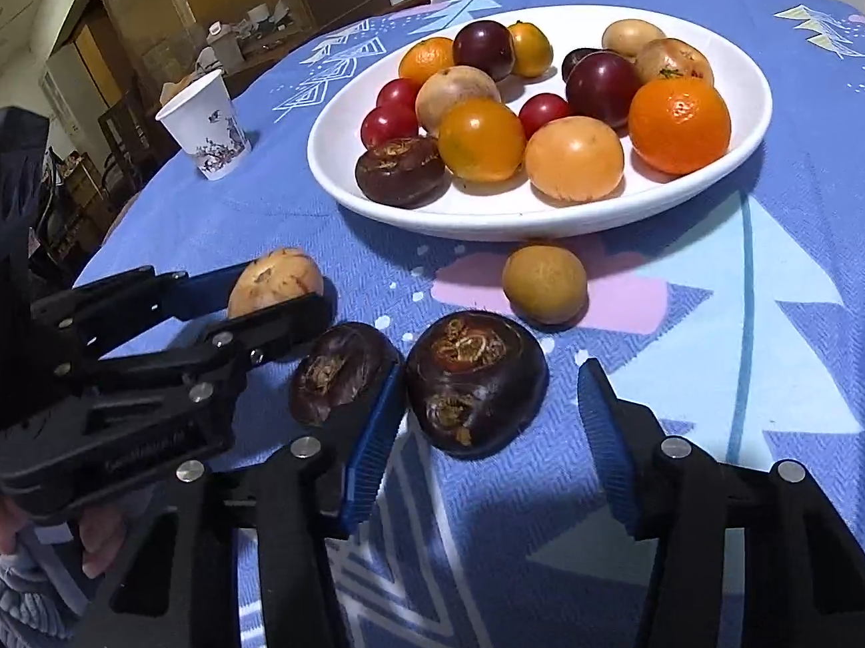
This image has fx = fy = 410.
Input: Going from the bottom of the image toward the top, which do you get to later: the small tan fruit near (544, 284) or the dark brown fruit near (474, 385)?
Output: the small tan fruit
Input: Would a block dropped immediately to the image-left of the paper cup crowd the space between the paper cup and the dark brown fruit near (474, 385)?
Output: no
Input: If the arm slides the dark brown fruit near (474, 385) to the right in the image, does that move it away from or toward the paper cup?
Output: away from
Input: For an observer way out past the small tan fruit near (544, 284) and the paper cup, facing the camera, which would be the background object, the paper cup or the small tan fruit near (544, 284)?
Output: the small tan fruit
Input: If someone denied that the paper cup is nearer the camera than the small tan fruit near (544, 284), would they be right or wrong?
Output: right
